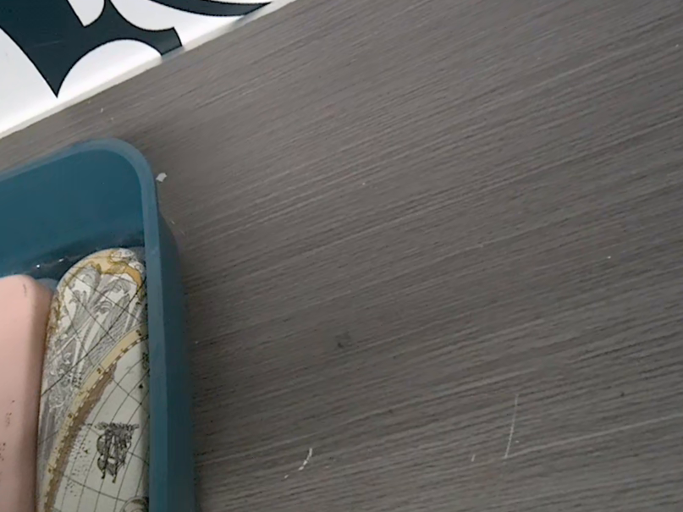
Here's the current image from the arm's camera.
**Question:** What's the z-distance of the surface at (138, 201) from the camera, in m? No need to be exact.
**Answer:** 0.32

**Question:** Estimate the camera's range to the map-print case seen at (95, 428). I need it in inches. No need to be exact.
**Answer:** 9

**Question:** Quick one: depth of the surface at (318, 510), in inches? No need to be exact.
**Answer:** 10

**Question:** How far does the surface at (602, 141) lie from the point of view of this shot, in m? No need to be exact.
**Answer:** 0.34

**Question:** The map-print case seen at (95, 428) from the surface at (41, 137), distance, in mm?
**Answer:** 305

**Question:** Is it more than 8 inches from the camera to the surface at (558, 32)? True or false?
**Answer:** True

